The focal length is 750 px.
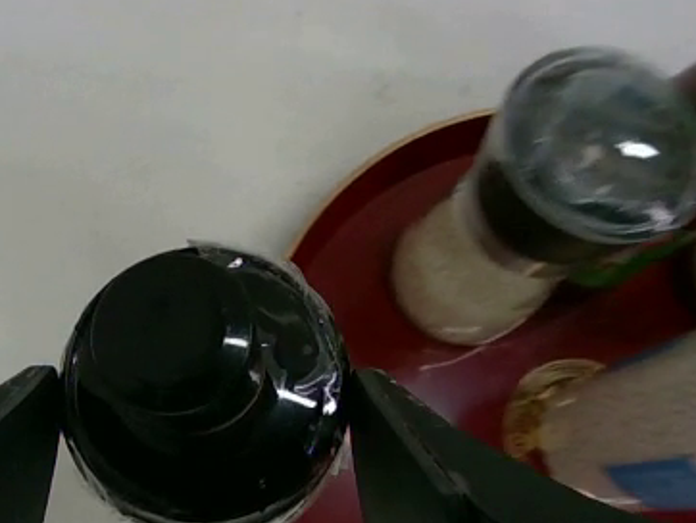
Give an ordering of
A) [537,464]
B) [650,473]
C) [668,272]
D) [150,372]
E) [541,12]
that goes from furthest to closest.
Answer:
[541,12] → [668,272] → [537,464] → [650,473] → [150,372]

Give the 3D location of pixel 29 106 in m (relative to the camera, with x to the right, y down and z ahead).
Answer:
(-0.151, -0.074, 0.343)

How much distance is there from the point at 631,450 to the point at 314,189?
0.571 ft

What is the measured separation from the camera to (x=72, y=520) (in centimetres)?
28.5

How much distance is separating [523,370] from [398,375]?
2.25 inches

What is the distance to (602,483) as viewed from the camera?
0.296 m

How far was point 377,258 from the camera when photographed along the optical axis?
35.1 centimetres

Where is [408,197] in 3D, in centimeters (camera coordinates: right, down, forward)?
(2.7, -3.0, 36.3)

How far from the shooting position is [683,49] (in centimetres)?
43.3

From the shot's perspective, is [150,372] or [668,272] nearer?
[150,372]

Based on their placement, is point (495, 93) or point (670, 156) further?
point (495, 93)

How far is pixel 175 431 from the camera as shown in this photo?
0.123 meters

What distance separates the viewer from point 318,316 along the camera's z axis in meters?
0.147

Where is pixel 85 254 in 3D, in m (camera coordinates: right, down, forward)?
(-0.117, -0.003, 0.324)

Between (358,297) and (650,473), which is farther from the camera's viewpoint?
(358,297)

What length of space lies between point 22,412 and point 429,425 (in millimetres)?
66

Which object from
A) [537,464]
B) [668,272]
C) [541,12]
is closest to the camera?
[537,464]

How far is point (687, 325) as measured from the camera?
1.221 feet

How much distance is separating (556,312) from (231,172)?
0.535 feet

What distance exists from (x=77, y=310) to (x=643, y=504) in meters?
0.237

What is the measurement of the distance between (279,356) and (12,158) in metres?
0.253

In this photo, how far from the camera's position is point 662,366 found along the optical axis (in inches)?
10.26

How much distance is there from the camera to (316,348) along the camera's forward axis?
0.140 m
